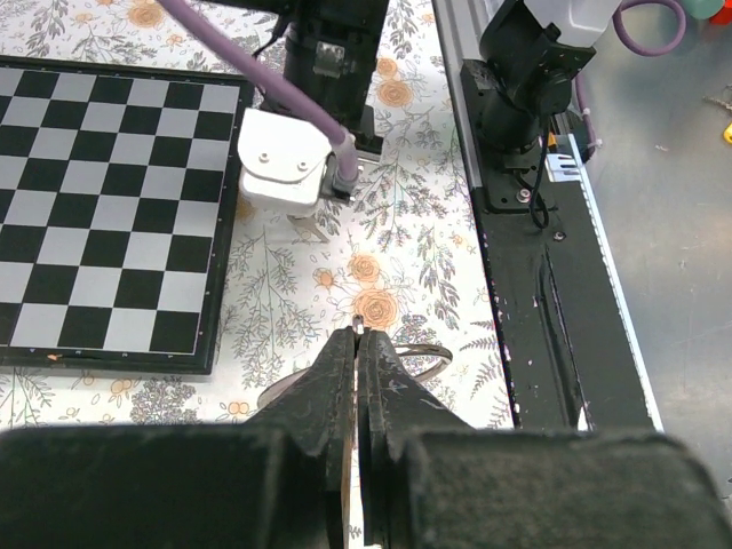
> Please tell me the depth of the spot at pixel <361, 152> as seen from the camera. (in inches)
12.1 inches
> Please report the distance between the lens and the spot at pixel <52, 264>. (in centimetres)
41.3 centimetres
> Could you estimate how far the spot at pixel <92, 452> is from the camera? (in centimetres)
3.3 centimetres
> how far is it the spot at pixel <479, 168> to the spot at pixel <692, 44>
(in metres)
0.381 metres
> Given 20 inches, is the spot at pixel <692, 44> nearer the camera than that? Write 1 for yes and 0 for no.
0
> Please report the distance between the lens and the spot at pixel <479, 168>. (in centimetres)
51.3 centimetres
